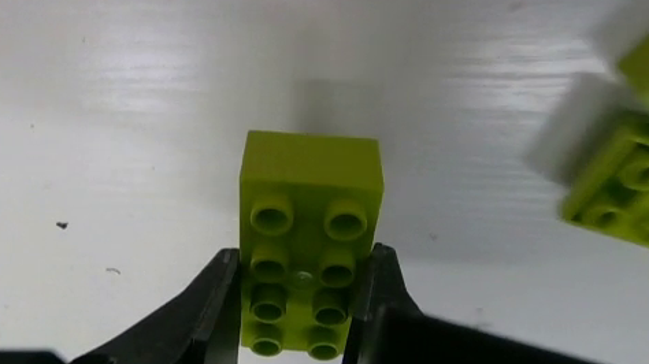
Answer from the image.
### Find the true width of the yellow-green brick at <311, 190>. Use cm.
3.2 cm.

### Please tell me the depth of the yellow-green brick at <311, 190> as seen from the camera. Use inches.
4.8 in.

